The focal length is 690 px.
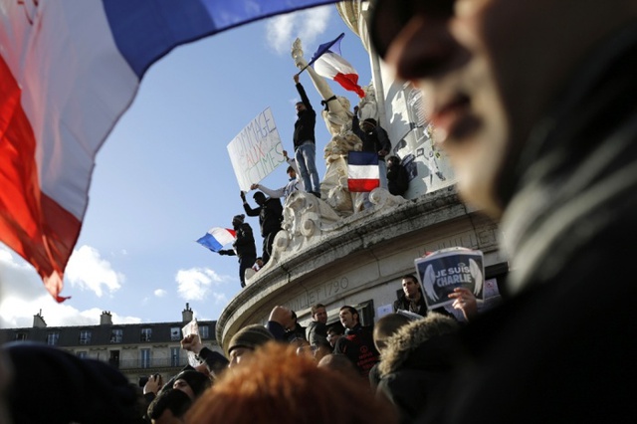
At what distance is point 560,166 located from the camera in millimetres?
718

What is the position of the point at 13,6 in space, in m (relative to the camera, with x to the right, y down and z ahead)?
(-1.75, -1.18, 3.96)

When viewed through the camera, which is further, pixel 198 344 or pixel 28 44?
pixel 198 344

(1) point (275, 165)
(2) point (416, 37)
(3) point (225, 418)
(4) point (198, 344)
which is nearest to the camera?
(2) point (416, 37)

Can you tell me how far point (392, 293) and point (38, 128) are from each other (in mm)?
6826

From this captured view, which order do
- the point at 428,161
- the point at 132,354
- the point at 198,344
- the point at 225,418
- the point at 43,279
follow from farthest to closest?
the point at 132,354
the point at 428,161
the point at 198,344
the point at 43,279
the point at 225,418

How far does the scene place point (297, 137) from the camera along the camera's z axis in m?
13.7

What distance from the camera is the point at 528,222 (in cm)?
75

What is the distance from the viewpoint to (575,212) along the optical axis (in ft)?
2.19

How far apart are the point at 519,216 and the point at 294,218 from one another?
11.5 meters

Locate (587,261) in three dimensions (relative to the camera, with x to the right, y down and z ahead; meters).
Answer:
(0.24, 0.04, 0.62)

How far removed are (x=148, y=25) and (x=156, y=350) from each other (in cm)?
6816

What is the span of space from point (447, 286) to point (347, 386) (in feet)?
12.8

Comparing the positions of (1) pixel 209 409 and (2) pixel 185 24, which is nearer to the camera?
(1) pixel 209 409

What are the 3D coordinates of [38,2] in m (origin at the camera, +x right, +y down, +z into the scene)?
(-1.61, -1.20, 3.96)

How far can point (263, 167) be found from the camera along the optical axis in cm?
1566

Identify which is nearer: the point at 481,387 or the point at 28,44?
the point at 481,387

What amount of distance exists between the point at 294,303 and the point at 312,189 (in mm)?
2651

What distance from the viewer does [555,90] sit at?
0.81 m

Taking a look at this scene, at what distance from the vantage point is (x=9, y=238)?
152 inches

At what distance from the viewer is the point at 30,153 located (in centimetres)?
393

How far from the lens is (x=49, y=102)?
12.7 feet

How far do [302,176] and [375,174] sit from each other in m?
2.67
